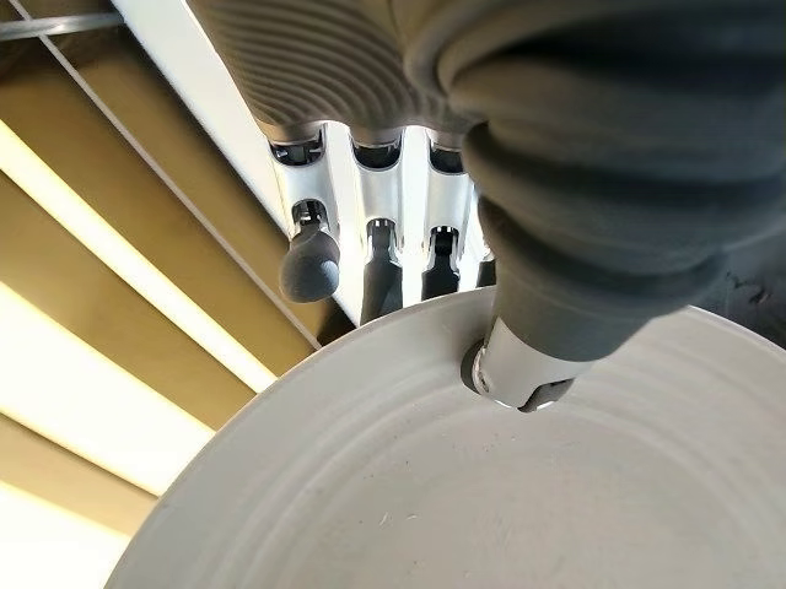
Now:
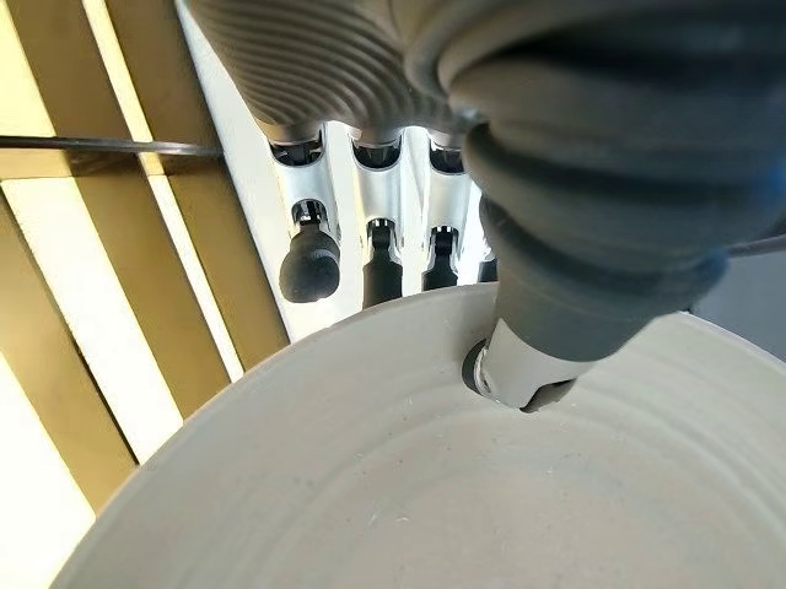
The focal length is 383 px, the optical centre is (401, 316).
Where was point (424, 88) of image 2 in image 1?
on the gripper
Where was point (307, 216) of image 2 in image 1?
on the gripper
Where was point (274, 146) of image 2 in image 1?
on the gripper
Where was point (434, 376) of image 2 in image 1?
moved
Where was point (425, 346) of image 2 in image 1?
moved
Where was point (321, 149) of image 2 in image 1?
on the gripper
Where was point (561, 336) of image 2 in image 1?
on the gripper
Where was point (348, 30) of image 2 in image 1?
on the gripper
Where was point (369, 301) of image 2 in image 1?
on the gripper
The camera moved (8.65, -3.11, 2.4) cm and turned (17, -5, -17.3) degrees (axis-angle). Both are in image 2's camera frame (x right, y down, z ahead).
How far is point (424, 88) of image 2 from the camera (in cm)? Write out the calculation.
In image 1: it moves with the camera, so can't triangulate
Depth by eye ≈ 6.7 cm
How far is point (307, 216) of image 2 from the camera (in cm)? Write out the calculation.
In image 1: it moves with the camera, so can't triangulate
Depth by eye ≈ 14.3 cm
